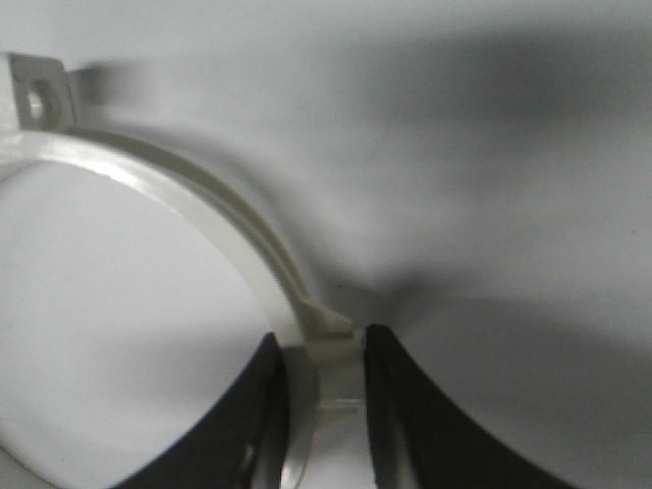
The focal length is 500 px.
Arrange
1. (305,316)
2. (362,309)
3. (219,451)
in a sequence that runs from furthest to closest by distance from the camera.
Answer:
(362,309), (305,316), (219,451)

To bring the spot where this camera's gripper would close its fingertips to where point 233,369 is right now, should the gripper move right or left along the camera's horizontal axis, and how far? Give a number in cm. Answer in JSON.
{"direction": "left", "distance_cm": 2.8}

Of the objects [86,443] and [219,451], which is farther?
[86,443]

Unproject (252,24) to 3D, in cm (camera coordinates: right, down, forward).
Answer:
(-1.7, -5.1, 12.5)

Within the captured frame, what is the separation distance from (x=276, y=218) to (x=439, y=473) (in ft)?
0.275

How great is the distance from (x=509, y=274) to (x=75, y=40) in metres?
0.127

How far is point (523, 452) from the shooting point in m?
0.139

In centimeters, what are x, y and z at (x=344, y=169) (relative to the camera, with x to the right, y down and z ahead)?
(0.6, -1.6, 12.9)

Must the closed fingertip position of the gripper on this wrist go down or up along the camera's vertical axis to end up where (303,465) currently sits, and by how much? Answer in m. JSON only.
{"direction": "down", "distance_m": 0.021}

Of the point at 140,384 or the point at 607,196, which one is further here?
the point at 140,384

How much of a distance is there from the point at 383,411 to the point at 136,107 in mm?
100

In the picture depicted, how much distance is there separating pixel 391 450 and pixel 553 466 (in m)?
0.095

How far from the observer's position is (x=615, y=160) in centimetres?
12.1

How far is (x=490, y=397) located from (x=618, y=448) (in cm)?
3.6

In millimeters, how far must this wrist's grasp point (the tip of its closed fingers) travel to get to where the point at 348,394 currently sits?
7

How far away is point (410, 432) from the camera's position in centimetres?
7.4

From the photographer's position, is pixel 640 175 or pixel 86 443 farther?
pixel 86 443

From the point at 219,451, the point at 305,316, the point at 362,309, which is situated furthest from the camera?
the point at 362,309

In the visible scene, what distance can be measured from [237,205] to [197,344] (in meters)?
0.045

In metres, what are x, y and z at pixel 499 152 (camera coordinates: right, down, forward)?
(0.044, -0.020, 0.124)

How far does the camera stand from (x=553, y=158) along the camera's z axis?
0.123m

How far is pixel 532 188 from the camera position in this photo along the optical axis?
125 millimetres

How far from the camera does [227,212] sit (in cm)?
11.7

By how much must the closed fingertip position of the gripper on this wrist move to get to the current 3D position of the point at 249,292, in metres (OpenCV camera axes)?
(-0.023, -0.015, 0.021)

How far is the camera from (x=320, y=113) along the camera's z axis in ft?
0.418

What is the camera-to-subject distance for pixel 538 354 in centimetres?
13.3

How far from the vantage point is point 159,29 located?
0.128m
